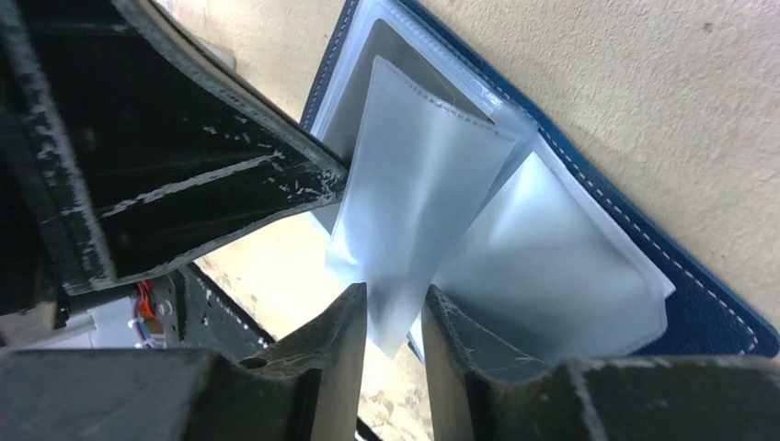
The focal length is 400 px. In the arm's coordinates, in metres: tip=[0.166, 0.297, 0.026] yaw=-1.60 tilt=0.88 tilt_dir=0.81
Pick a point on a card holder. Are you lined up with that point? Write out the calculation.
Card holder: at (716, 326)
Spot straight below the gripper: (392, 296)
Error right in the image: about 0.093 m
Error up in the image: about 0.015 m, after correcting for the viewing angle (in raw pixels, the point is below the landing spot)
Image right, in the arm's axes = (cos(yaw), sin(yaw)) = (cos(-1.60), sin(-1.60)) = (-0.029, -1.000)
Image up, in the arm's axes = (-sin(yaw), cos(yaw)) = (1.000, -0.029)
Move = error right * image right + error up * image up = 0.093 * (-0.029, -1.000) + 0.015 * (1.000, -0.029) = (0.012, -0.093) m
Goal = tip + move = (0.166, 0.297) + (0.012, -0.093) = (0.178, 0.204) m
Length of the move = sqrt(0.012^2 + (-0.093)^2) = 0.094 m
Lined up (within 0.02 m)? 0.094 >= 0.02, so no
